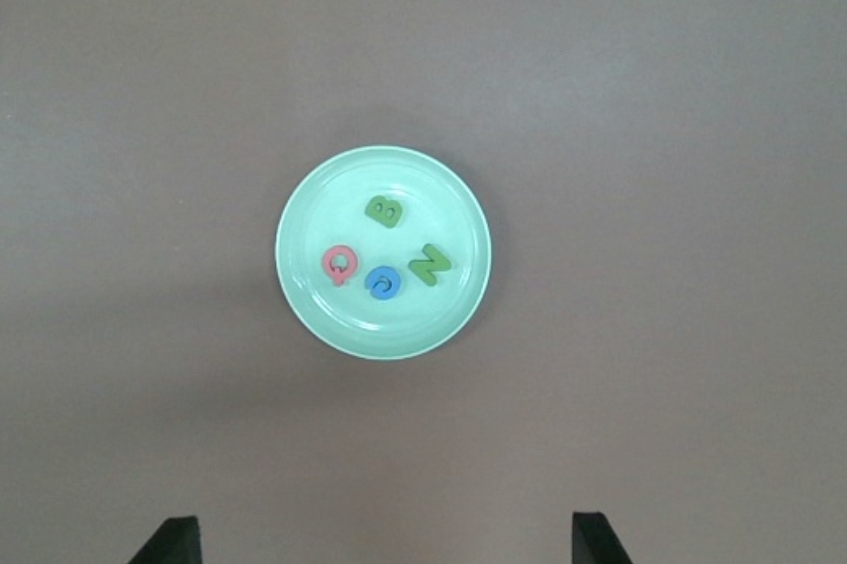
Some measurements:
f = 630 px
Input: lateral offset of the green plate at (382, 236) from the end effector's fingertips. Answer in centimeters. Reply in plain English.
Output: The off-center distance of the green plate at (382, 236) from the gripper centerline is 2.8 centimetres left.
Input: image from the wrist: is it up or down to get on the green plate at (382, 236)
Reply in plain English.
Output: To point straight at the green plate at (382, 236), the robot's hand shifts in its camera picture up.
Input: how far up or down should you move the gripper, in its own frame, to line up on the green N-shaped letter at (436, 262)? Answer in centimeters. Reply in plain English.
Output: The up/down offset of the green N-shaped letter at (436, 262) from the tool axis, in the gripper frame, is 4.1 centimetres up.
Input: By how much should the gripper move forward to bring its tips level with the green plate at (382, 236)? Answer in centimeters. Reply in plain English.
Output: The forward offset of the green plate at (382, 236) from the gripper's fingertips along the approach axis is 44.4 centimetres.
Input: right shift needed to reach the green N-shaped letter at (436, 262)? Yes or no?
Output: Yes
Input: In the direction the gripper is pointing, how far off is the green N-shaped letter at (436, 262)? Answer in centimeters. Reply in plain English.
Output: The green N-shaped letter at (436, 262) lies ahead of the gripper tips, along the gripper axis, by 44.2 centimetres.
